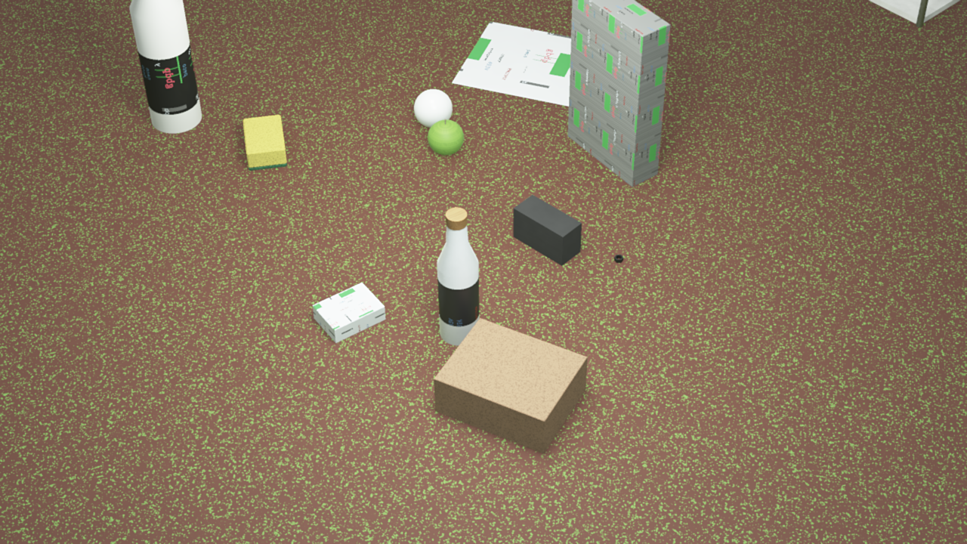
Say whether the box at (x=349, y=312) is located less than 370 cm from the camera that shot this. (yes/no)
Yes

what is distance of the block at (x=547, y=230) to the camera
237 cm

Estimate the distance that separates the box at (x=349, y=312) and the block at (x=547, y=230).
34 cm

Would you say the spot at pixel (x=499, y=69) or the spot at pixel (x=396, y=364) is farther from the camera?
The spot at pixel (x=499, y=69)

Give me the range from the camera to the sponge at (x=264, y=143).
257 cm

